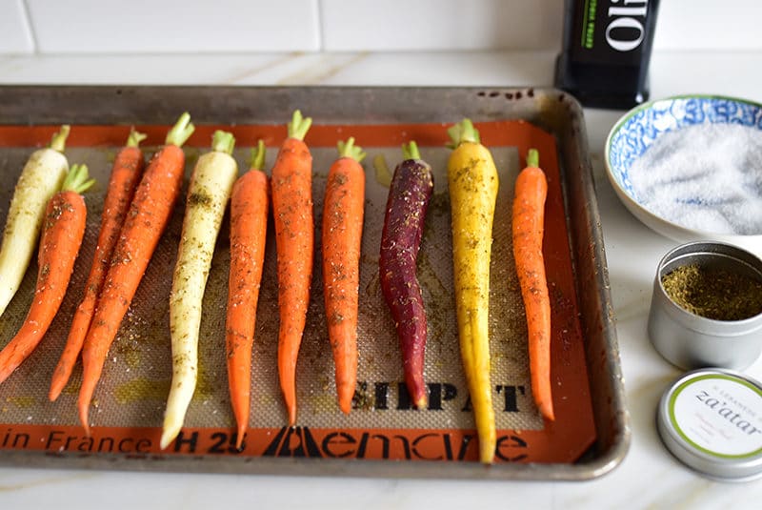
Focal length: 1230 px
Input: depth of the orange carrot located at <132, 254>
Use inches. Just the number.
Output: 29.7
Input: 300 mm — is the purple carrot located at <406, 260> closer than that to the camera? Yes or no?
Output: no
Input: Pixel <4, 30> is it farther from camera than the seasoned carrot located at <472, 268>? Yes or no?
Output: yes
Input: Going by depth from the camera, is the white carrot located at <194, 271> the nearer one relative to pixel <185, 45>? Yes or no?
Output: yes
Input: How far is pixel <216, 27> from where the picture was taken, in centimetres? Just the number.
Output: 91.8
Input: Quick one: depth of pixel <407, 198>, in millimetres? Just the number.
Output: 774
